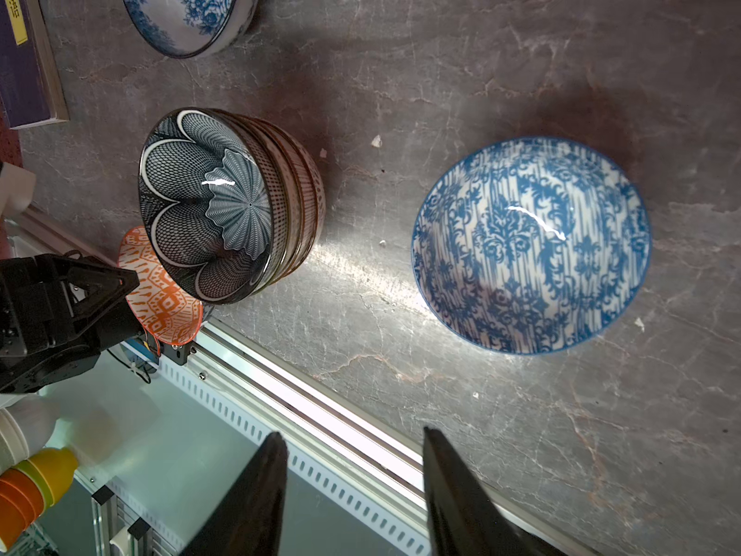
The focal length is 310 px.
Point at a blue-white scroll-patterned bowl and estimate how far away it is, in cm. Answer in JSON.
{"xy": [532, 246], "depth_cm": 21.4}
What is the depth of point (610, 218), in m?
0.17
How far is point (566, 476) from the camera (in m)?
0.26
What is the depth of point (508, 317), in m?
0.21
